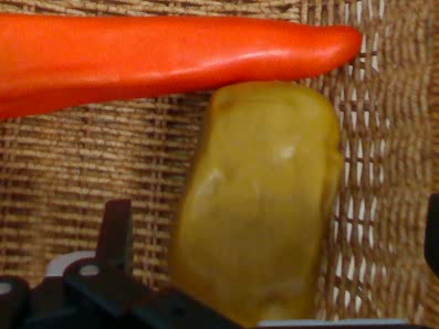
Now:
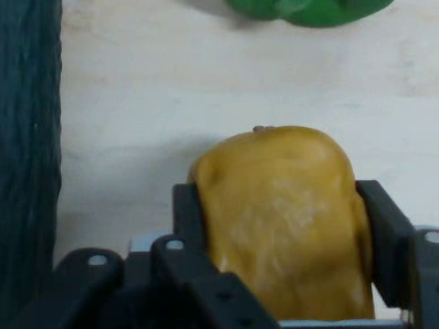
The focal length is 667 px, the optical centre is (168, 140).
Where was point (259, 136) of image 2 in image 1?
moved
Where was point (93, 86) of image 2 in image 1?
out of view
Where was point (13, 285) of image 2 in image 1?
out of view
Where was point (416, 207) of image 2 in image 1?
out of view
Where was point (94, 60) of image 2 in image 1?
out of view
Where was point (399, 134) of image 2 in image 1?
out of view
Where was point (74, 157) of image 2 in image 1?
out of view
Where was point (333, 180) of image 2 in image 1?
moved
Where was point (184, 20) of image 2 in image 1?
out of view
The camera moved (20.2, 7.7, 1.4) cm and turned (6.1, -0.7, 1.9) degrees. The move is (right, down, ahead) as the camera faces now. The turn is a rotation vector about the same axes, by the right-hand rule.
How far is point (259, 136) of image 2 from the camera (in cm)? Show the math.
Match in image 1: it moved, so can't triangulate
Depth by eye ~ 18.9 cm
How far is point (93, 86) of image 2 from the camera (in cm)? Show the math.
Match in image 1: out of view, so can't triangulate
Depth by eye ~ 25.9 cm
